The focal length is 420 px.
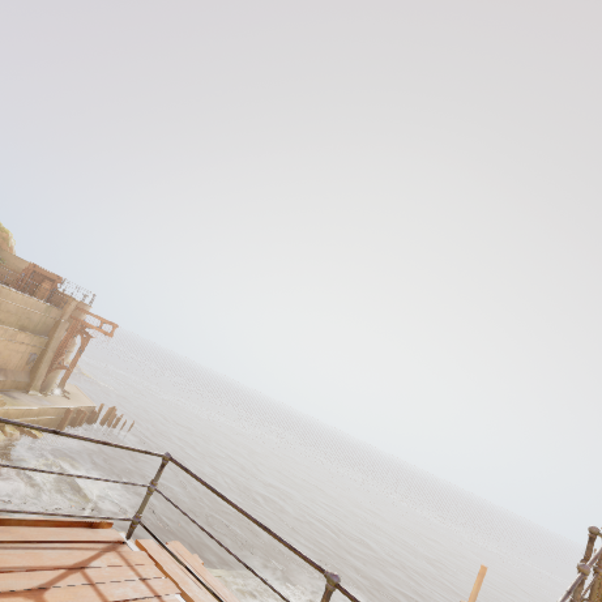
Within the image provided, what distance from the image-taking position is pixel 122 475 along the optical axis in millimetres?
27919

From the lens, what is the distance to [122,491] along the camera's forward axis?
25.3m

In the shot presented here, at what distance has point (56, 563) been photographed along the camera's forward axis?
3.39 m

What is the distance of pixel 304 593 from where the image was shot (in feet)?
71.7

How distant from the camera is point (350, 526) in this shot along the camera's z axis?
46164mm

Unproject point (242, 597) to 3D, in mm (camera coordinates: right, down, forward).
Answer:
(-2619, 12919, 17964)

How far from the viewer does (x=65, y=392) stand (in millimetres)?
32591

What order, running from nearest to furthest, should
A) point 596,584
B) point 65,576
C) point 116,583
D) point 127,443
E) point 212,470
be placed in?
point 65,576 < point 116,583 < point 596,584 < point 127,443 < point 212,470

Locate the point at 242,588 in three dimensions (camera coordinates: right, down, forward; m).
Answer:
(-2.74, 13.10, 18.80)

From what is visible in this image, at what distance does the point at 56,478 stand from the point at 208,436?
130 ft

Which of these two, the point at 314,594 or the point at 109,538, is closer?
the point at 109,538

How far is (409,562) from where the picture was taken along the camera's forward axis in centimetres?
4308

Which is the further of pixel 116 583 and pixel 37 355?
pixel 37 355

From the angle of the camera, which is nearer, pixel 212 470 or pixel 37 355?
pixel 37 355

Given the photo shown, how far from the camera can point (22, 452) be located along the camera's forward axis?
2384cm

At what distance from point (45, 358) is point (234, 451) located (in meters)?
36.1

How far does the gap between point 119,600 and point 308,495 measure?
176 feet

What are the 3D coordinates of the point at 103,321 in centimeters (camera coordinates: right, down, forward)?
(-1450, 157, 2969)

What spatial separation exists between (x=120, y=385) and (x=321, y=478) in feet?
124

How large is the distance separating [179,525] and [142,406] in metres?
37.6

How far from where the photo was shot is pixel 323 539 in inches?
1419

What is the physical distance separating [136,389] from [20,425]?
249 ft

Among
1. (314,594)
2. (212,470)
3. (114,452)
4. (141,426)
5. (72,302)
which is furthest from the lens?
(141,426)
